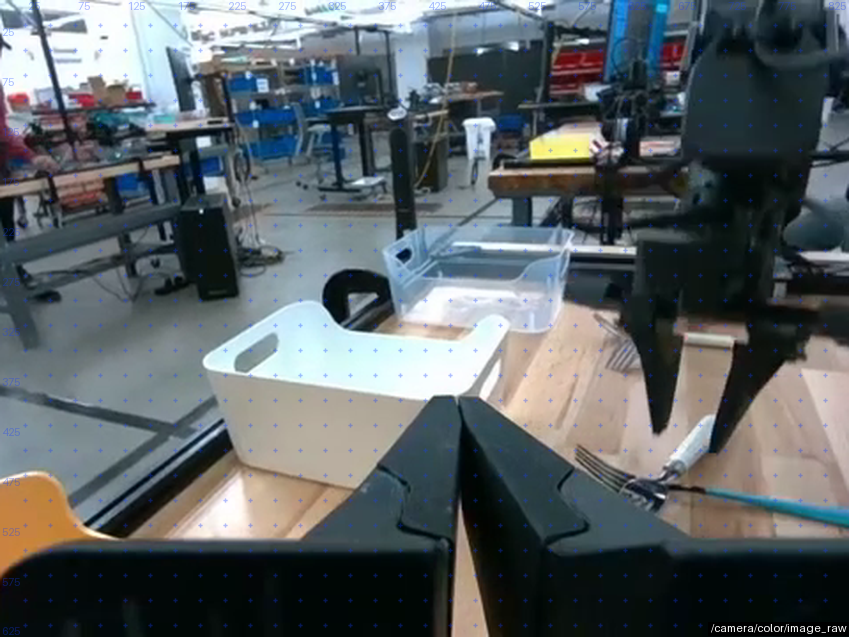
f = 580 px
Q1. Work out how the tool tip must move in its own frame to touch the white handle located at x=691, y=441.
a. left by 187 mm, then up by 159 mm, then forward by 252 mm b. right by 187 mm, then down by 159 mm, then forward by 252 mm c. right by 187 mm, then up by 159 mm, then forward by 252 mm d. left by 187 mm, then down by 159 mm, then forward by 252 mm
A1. b

